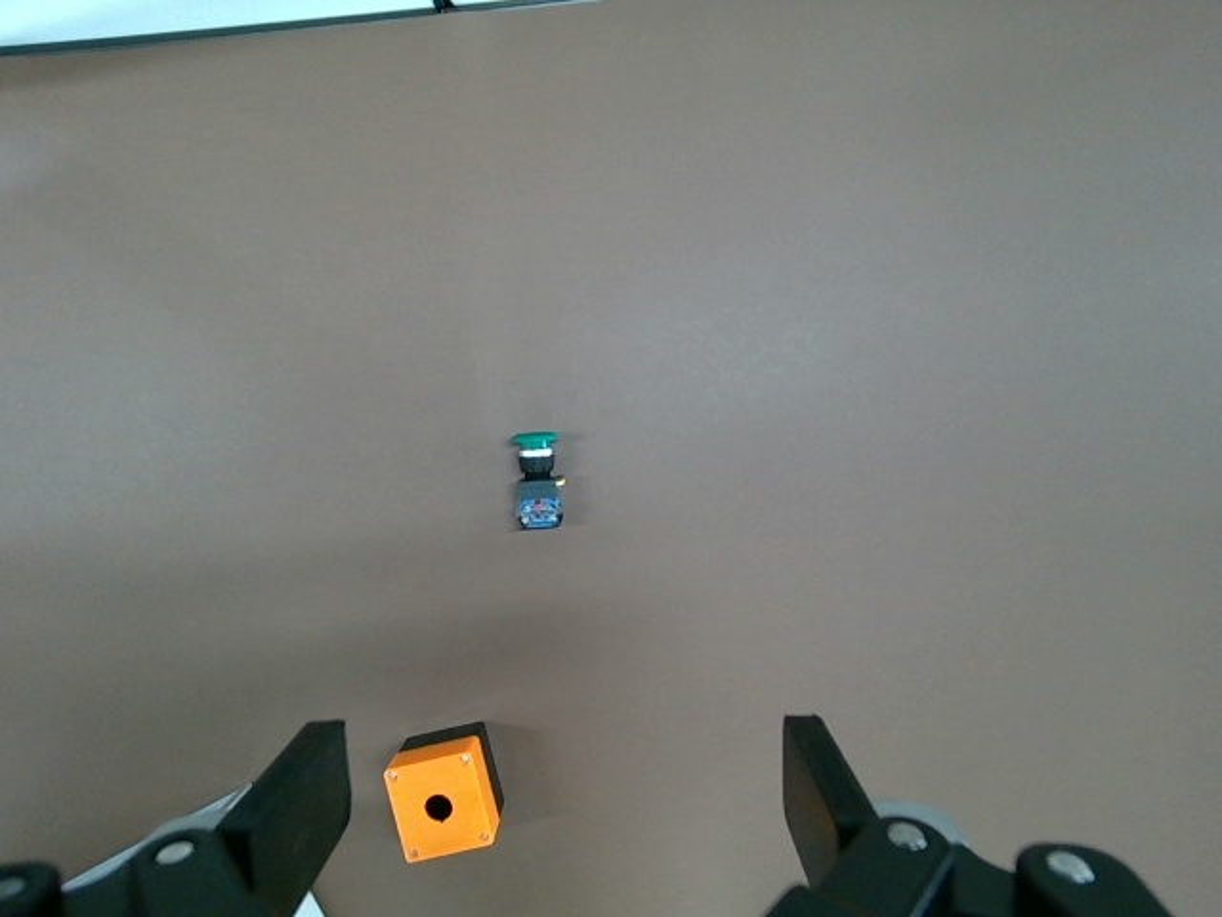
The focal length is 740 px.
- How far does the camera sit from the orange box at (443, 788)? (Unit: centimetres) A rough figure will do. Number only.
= 58
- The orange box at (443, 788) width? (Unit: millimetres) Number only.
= 83
